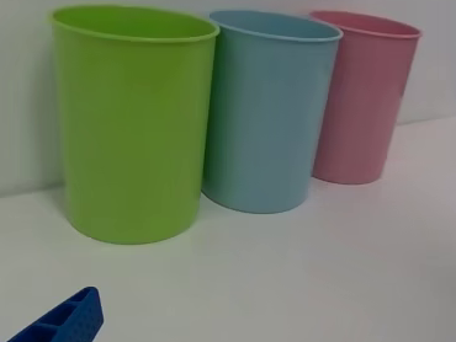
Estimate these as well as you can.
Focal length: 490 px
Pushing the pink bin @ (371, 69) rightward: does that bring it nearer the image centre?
No.

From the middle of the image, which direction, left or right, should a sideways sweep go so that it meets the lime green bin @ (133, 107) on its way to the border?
Left.

